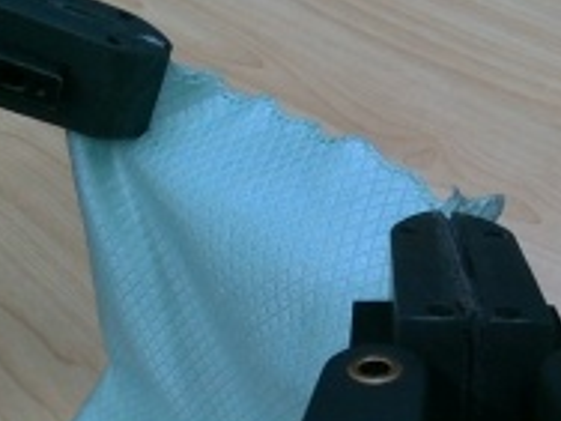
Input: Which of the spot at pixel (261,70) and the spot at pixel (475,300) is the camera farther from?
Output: the spot at pixel (261,70)
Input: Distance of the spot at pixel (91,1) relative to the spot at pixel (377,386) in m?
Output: 0.119 m
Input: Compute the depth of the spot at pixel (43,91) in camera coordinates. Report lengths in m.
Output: 0.144 m
